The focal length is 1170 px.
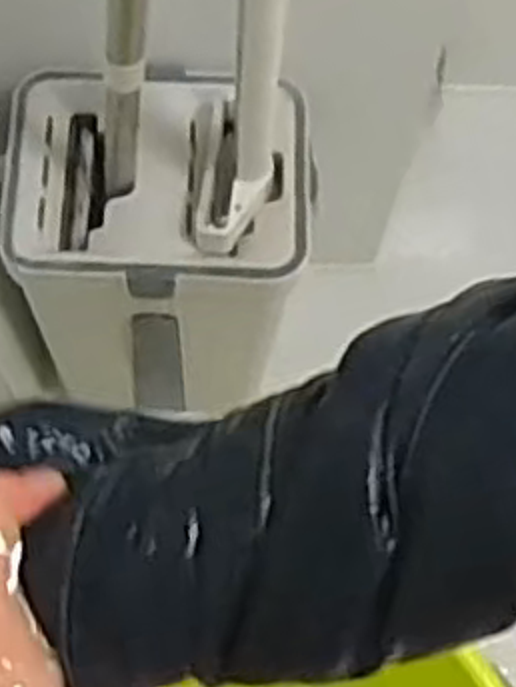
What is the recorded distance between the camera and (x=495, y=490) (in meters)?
0.31

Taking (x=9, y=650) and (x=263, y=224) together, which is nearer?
(x=9, y=650)

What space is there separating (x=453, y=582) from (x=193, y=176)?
0.63m

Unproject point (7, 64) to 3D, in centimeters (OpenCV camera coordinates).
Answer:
(-20.8, -23.0, 94.1)

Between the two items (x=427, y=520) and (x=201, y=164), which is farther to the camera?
(x=201, y=164)

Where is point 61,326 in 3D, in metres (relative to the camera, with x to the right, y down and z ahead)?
(-0.201, -0.017, 1.191)

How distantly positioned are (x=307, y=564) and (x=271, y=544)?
1.1 centimetres

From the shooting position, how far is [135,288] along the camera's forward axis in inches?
34.71

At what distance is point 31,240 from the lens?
88.0 centimetres

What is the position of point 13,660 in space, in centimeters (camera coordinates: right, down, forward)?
(-6.9, 8.9, 33.8)

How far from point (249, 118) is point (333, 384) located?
488mm

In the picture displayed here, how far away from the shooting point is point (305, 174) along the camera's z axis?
90.9 centimetres

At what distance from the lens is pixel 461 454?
31.2cm

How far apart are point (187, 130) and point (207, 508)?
2.034ft

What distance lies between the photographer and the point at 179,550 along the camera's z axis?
0.33 metres

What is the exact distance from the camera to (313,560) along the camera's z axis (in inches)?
12.97

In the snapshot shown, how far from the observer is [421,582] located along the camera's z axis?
315 mm

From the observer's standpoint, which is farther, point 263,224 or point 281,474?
point 263,224

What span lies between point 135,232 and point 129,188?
0.03 m

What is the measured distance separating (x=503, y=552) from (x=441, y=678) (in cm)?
85.6

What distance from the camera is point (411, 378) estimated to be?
0.32 meters
